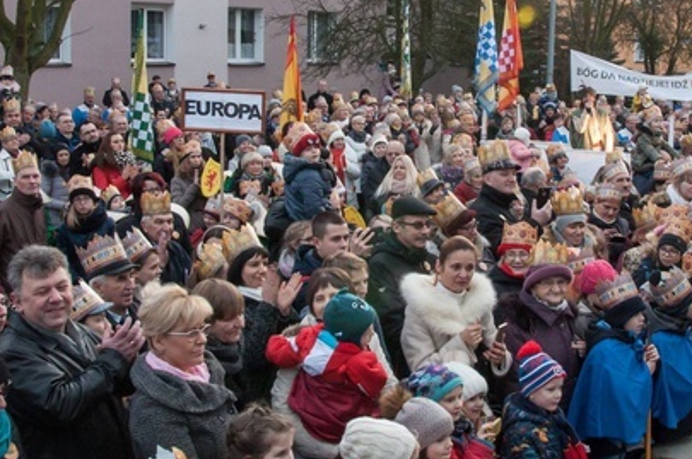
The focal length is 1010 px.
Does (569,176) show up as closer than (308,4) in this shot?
Yes

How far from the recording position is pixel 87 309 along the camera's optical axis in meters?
4.62

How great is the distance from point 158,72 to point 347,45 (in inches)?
227

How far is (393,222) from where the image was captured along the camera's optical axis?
609 centimetres

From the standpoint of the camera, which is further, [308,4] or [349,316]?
[308,4]

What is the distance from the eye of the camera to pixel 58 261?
162 inches

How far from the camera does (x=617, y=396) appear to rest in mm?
5952

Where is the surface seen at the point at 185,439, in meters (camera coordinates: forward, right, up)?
(3.89, -0.59, -0.78)

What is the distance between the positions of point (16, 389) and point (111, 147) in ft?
22.8

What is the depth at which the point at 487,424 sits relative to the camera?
4.92 m

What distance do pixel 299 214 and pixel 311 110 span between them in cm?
815

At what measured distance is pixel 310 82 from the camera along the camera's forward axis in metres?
31.4

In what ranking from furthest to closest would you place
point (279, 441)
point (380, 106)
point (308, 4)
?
point (308, 4) > point (380, 106) > point (279, 441)

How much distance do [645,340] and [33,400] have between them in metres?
3.74

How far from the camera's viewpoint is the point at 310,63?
31.4 m

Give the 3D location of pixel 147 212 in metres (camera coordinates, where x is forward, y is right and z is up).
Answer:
(7.18, -1.37, 0.12)

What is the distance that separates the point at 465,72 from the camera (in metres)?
34.5

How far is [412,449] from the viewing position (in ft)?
13.2

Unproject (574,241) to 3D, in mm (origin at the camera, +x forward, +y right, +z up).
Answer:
(7416, 1703, -92)

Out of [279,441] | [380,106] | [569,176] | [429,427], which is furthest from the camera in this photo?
[380,106]

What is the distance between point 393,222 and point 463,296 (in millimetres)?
853

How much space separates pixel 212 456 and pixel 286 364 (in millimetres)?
867

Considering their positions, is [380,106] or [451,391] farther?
[380,106]
